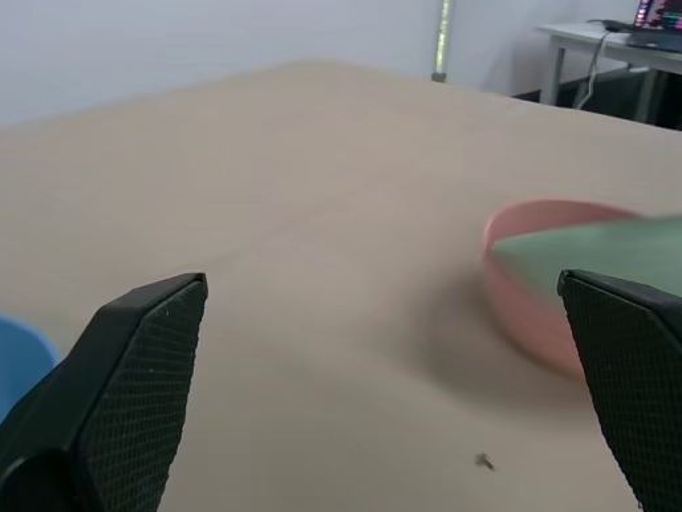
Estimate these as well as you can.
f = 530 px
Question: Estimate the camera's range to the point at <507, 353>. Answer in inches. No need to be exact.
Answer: 12 inches.

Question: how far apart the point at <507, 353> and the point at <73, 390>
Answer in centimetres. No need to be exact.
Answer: 28 centimetres.

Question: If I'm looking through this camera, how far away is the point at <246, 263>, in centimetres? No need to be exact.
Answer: 38 centimetres.

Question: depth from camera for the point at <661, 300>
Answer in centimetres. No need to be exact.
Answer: 8 centimetres.

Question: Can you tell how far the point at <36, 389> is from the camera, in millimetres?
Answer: 62 millimetres.

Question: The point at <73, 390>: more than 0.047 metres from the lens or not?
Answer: Yep.

